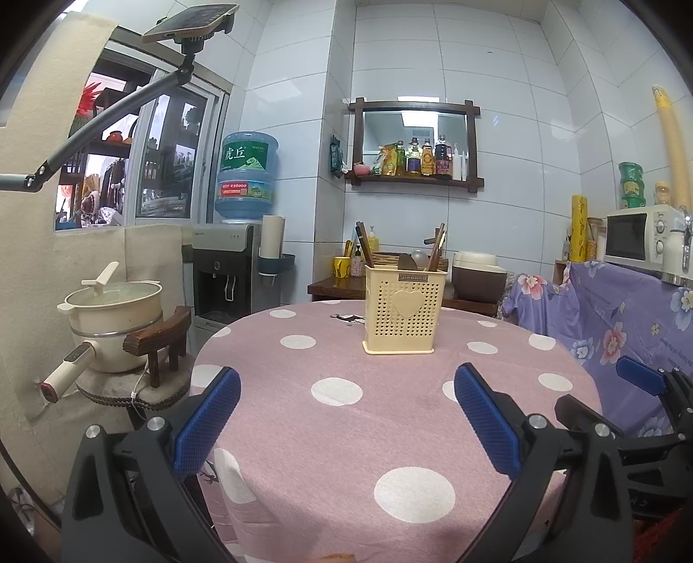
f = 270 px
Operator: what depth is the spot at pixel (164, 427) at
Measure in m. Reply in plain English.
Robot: The camera is 0.060 m from the spot at pixel (164, 427).
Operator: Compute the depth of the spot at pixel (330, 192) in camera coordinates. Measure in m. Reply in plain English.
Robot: It's about 1.274 m away.
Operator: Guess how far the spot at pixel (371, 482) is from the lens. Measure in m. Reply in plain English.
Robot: Somewhere near 0.191 m.
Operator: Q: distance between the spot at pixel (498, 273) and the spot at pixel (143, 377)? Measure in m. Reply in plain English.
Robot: About 1.154 m.
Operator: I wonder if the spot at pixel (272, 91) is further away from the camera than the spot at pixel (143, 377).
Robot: Yes
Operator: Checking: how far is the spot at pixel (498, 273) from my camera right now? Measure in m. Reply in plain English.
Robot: Roughly 0.888 m.
